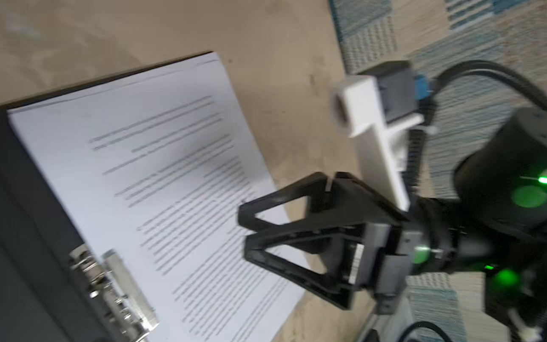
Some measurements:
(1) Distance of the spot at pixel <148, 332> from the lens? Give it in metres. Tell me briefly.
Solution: 0.226 m.
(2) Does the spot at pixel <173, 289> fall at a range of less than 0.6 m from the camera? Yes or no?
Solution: Yes
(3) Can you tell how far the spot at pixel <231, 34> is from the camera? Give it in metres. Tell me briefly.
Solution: About 0.362 m.
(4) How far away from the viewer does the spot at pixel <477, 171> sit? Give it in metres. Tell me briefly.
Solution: Depth: 0.208 m.
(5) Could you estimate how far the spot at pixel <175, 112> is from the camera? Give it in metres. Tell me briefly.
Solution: Approximately 0.284 m.
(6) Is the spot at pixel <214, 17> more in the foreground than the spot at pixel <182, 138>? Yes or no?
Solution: No
